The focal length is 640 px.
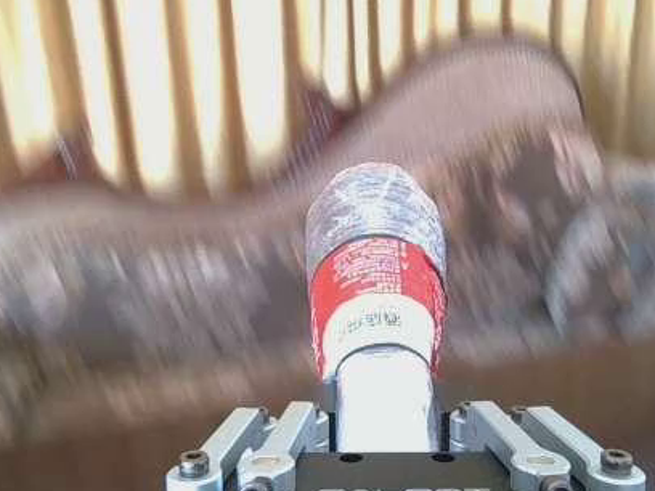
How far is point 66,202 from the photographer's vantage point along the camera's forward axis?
4.901 feet

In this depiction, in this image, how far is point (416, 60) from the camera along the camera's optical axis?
1.667m

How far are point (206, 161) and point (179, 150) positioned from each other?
9.9 centimetres

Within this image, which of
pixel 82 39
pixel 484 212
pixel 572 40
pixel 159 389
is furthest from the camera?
pixel 572 40

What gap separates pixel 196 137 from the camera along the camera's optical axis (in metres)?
2.089

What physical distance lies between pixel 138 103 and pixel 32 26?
35.9 cm

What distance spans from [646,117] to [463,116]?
1.298 m

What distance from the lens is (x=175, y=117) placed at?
6.704ft

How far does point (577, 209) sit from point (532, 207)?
0.370ft

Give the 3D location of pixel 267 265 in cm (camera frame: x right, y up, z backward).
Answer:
(-13.4, -4.5, -142.1)

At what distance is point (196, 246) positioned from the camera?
4.754 feet

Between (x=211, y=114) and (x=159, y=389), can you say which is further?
(x=211, y=114)

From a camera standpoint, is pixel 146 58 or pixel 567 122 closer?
pixel 567 122

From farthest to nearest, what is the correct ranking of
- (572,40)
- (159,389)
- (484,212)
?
1. (572,40)
2. (484,212)
3. (159,389)

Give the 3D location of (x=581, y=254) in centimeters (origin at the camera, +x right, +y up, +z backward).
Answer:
(56.2, -2.0, -137.4)

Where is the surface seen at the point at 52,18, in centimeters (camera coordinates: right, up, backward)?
(-81.2, 67.1, -189.5)

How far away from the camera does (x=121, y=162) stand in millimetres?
2044

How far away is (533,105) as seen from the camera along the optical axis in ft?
5.470

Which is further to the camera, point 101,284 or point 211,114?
point 211,114

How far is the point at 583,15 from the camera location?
232.3cm

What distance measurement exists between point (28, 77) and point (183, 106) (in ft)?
1.497

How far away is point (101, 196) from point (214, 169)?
0.645 metres

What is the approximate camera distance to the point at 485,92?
165.2 centimetres
